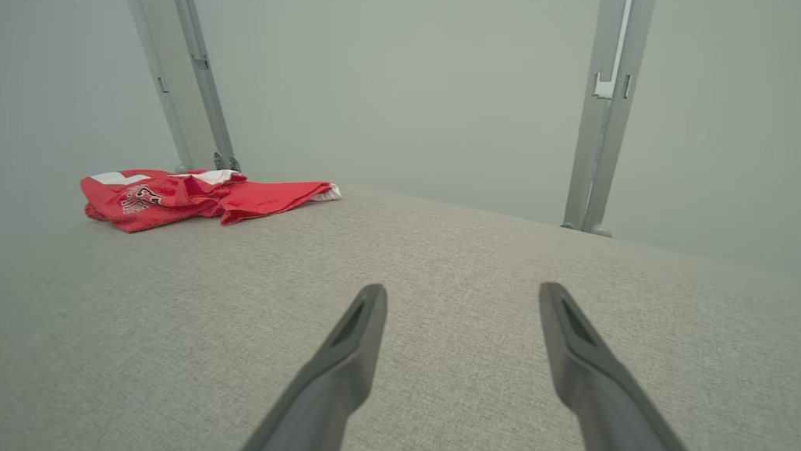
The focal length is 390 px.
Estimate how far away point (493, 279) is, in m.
0.33
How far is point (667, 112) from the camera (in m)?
0.60
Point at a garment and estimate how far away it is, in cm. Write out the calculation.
Location: (140, 200)
Edges: (87, 204), (331, 184)
Size in pixels = √((331 − 87)² + (204 − 184)²) = 245 px
Real size ≈ 29.4 cm
Depth = focal length × real size ÷ size in pixels = 390 × 29.4 ÷ 245 = 46.8 cm
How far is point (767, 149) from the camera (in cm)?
55.5
